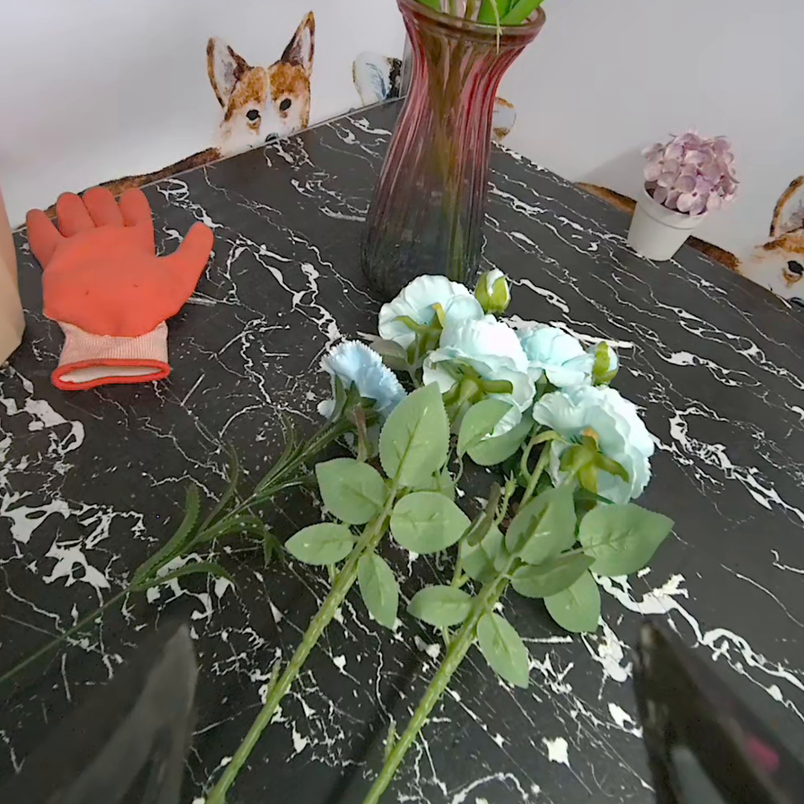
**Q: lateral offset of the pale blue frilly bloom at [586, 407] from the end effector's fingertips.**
Right 10.2 centimetres

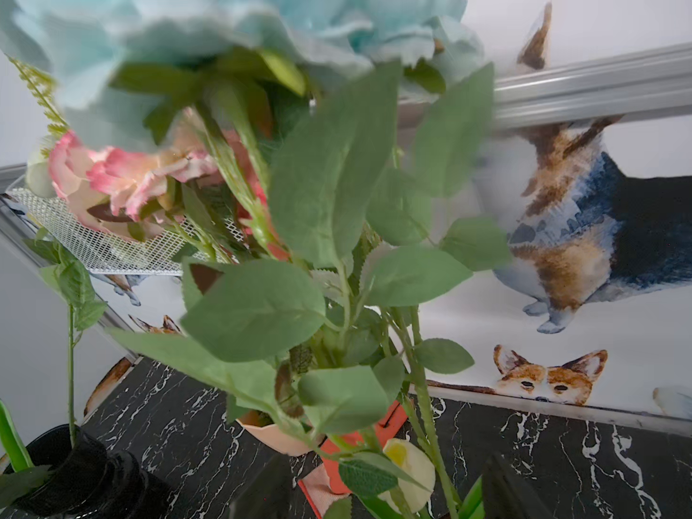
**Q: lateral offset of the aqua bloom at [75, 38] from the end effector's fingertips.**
Left 5.6 centimetres

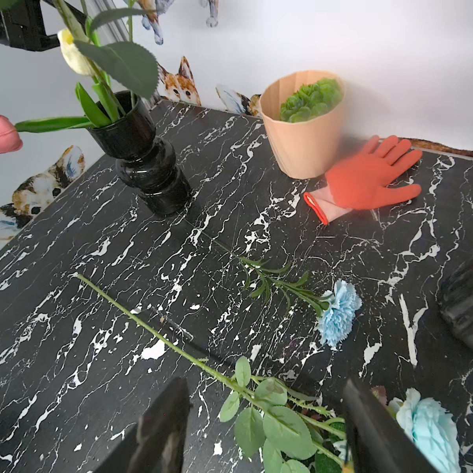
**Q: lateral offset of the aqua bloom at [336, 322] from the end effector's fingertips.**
Right 7.6 centimetres

